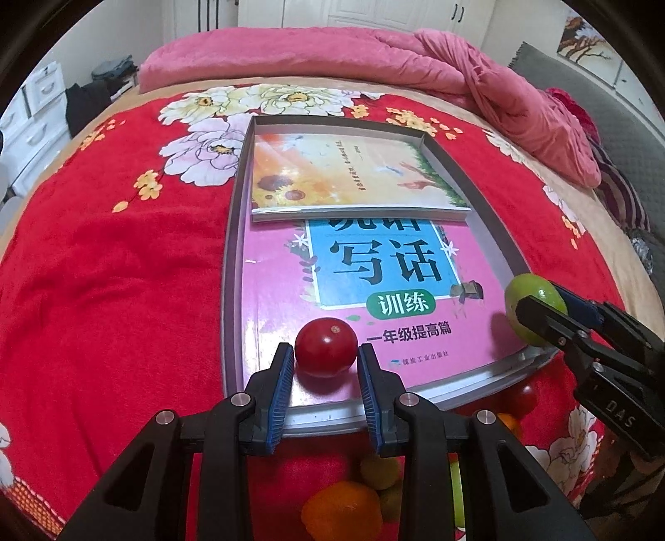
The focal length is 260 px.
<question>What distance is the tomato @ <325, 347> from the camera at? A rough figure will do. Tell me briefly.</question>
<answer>Roughly 0.11 meters.</answer>
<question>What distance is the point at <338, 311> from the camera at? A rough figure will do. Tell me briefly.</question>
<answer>Roughly 0.16 meters.</answer>
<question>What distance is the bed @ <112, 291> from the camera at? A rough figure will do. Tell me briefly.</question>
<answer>Roughly 0.15 meters.</answer>
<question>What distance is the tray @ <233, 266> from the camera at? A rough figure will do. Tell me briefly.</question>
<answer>Roughly 0.14 meters.</answer>
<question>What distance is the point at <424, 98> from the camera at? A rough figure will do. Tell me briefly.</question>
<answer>Roughly 0.49 meters.</answer>
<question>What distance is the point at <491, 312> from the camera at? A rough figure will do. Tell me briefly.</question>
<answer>Roughly 0.17 meters.</answer>
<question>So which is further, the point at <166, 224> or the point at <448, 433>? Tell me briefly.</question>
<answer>Probably the point at <166, 224>.</answer>
